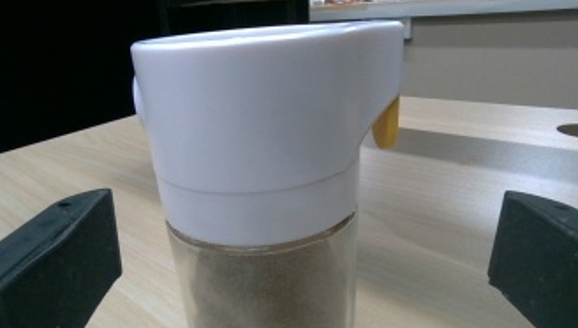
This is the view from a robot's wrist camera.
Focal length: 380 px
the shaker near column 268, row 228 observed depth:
0.112 meters
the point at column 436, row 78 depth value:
1.693 meters
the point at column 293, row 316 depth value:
0.130 meters
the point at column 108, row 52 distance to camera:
1.238 meters
